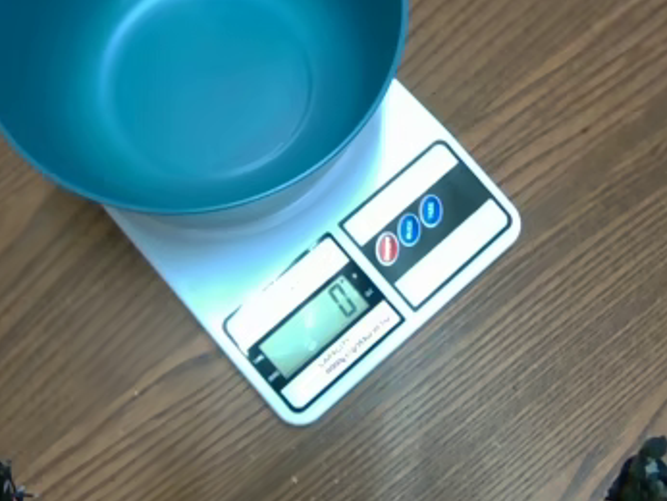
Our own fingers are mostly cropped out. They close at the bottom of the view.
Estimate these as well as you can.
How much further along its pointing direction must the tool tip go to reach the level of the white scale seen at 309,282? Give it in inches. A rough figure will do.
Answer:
8 inches
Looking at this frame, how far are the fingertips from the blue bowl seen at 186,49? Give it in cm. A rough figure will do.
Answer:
26 centimeters
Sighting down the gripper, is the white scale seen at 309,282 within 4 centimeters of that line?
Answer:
no
